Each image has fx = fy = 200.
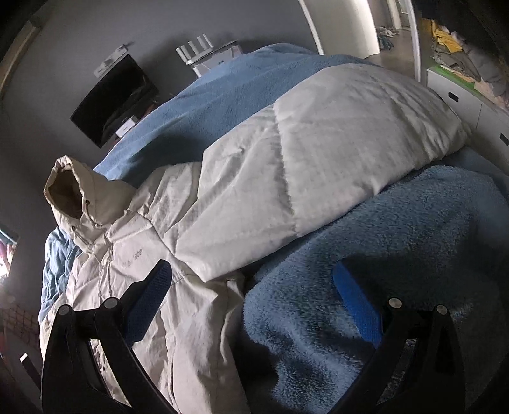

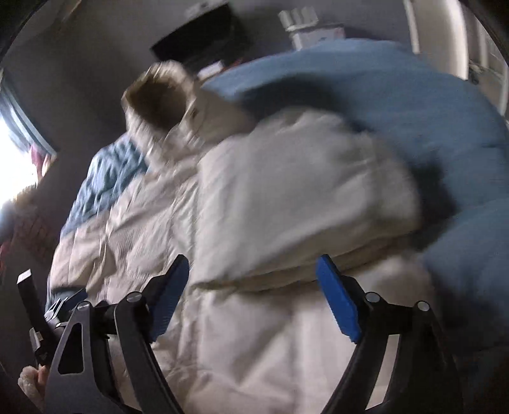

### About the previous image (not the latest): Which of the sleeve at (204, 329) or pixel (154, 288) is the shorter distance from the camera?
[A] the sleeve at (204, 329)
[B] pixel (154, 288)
[B] pixel (154, 288)

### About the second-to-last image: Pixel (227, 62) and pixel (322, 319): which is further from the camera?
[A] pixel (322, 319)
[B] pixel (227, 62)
[B] pixel (227, 62)

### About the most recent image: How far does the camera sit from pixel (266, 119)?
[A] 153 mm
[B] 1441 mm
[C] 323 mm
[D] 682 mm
[C] 323 mm

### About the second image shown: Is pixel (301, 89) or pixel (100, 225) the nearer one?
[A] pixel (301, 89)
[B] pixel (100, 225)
[A] pixel (301, 89)

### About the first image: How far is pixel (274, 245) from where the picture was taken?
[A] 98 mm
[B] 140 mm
[B] 140 mm

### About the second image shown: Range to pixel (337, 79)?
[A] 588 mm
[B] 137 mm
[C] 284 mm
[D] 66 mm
[C] 284 mm

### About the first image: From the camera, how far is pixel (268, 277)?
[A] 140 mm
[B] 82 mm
[A] 140 mm

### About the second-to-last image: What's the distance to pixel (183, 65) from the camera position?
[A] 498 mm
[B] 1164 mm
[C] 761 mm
[B] 1164 mm

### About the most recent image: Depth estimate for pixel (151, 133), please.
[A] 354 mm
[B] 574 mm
[A] 354 mm

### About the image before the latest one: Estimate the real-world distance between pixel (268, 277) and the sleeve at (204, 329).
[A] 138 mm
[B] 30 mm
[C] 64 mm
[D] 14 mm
[C] 64 mm

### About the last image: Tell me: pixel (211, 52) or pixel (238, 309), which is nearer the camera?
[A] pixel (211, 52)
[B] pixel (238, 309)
[B] pixel (238, 309)

